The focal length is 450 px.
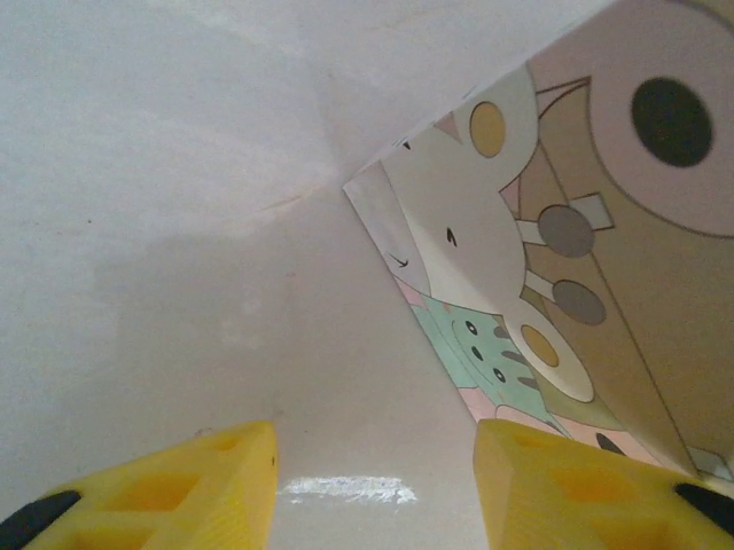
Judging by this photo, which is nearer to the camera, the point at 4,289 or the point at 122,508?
the point at 122,508

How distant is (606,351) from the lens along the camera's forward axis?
0.223 feet

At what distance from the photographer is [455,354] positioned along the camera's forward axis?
12.2cm

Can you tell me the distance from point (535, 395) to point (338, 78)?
0.10m

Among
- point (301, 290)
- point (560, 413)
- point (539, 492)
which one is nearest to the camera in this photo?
point (539, 492)

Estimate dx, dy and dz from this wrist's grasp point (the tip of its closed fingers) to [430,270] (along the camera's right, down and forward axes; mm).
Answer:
(13, -36, 13)

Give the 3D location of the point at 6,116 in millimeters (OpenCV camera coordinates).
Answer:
(-76, -33, 94)

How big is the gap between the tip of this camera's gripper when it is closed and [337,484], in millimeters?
37

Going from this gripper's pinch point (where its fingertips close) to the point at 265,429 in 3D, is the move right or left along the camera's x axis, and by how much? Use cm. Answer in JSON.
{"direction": "left", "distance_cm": 2.1}

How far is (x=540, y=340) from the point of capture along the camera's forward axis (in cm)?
8.2

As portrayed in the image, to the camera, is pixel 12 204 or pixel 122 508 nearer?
pixel 122 508

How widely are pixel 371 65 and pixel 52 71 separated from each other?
0.253 feet

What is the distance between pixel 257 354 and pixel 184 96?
65 mm

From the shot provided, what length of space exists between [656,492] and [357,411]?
0.251ft

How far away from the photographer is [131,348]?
0.338 feet

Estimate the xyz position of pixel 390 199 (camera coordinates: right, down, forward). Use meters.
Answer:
(0.005, -0.017, 0.104)

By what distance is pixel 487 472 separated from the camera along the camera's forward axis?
84 millimetres

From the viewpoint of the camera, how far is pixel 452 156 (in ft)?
0.25

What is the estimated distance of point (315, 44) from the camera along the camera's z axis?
0.395ft

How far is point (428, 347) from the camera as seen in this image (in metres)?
0.13

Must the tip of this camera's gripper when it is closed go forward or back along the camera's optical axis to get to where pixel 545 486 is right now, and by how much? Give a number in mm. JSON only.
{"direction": "back", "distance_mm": 30}

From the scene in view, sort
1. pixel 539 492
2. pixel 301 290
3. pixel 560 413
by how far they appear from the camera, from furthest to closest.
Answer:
pixel 301 290 > pixel 560 413 > pixel 539 492

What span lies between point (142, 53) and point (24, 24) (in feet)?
0.07

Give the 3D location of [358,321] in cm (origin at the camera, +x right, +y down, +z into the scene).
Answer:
(-0.3, 1.3, 12.5)

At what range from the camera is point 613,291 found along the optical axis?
6.0cm

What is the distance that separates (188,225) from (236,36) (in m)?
0.05

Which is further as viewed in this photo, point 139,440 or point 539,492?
point 139,440
